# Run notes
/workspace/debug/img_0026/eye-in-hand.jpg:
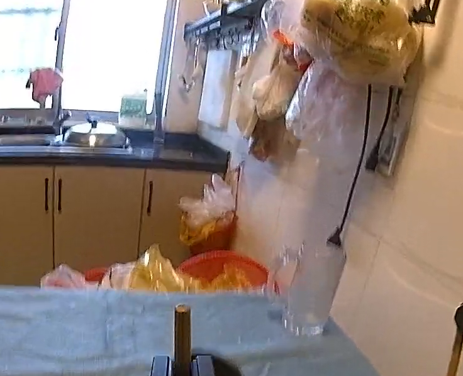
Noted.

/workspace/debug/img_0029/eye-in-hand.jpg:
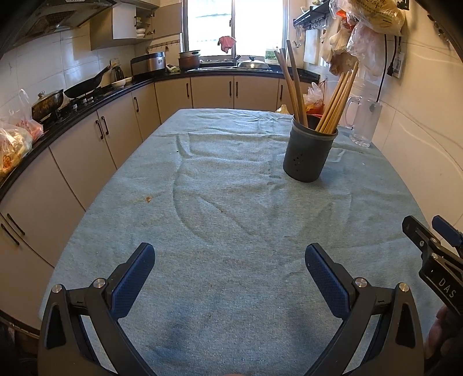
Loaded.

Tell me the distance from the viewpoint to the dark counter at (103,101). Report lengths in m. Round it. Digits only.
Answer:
0.8
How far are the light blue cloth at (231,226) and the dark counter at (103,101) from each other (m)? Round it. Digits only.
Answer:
1.1
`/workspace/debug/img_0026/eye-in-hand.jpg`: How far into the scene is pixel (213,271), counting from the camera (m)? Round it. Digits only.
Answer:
1.1
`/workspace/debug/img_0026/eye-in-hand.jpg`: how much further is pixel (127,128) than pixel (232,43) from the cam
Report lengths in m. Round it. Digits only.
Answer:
0.4
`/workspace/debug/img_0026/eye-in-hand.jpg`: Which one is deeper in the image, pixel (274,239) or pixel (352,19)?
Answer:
pixel (274,239)
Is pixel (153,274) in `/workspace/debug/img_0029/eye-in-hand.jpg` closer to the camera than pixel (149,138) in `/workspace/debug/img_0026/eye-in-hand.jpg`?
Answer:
yes
